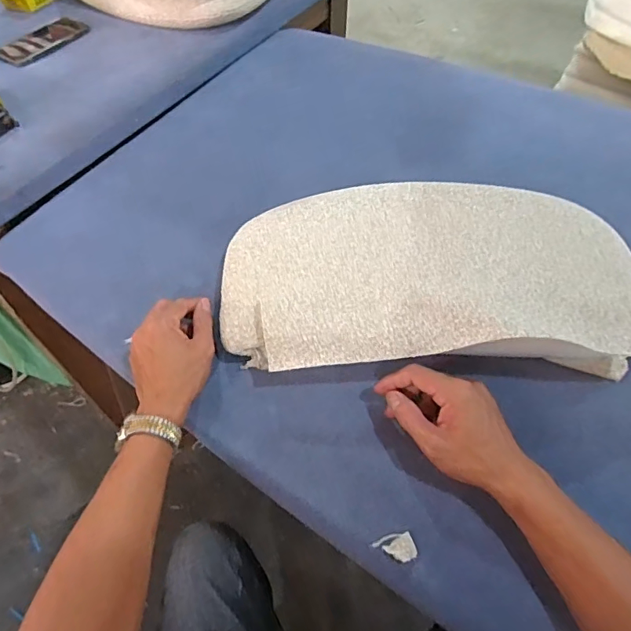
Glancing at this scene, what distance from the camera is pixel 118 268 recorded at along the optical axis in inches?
23.44

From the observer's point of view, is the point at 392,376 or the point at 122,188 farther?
the point at 122,188

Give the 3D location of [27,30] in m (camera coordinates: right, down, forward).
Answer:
(-0.562, -0.557, 0.881)

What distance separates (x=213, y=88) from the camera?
0.788 m

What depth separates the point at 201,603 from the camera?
581 millimetres

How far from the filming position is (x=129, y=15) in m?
0.861

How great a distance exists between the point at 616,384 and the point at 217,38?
0.809 metres

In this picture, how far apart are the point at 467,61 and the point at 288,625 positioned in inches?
98.19

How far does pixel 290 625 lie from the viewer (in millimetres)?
1041

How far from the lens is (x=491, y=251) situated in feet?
1.691

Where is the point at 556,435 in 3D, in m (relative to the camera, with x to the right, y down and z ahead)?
(0.226, 0.111, 0.484)

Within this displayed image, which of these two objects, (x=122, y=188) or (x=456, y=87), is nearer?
(x=122, y=188)

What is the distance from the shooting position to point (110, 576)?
0.340 metres

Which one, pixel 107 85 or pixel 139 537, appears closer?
pixel 139 537

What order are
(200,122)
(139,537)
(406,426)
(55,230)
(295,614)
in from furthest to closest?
(295,614), (200,122), (55,230), (406,426), (139,537)

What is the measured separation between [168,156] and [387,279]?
415 millimetres

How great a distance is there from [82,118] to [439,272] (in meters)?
0.589

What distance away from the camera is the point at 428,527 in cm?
43.2

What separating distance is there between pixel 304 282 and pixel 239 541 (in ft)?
1.262

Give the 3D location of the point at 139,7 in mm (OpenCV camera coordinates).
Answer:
(-324, -567, 844)

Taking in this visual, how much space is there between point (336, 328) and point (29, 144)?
547 mm

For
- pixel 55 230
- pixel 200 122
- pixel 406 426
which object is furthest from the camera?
pixel 200 122

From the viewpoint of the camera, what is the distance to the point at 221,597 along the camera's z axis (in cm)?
59.2
